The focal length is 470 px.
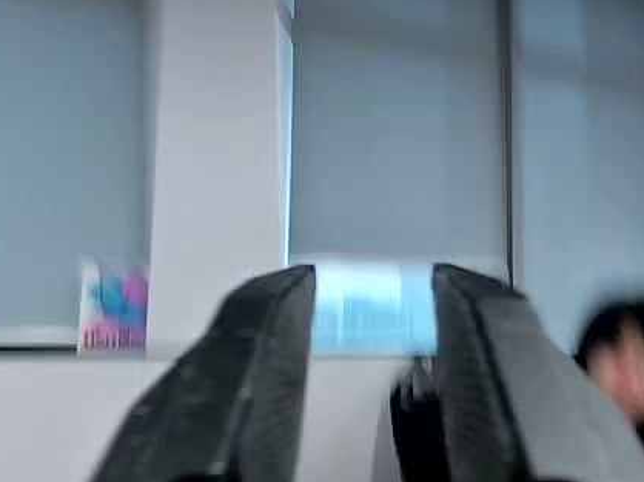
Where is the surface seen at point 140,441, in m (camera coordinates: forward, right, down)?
(0.059, -0.023, 0.025)

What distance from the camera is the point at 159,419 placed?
0.200 feet

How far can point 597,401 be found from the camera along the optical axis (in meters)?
0.059

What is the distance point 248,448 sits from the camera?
0.057 meters

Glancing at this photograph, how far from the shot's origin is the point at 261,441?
2.41 inches

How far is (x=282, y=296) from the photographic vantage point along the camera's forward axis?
74 millimetres

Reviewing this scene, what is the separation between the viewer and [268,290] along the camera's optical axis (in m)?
0.077

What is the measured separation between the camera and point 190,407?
0.061 m

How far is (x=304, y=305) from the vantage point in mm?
83

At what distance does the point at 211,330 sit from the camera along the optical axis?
7.1 cm
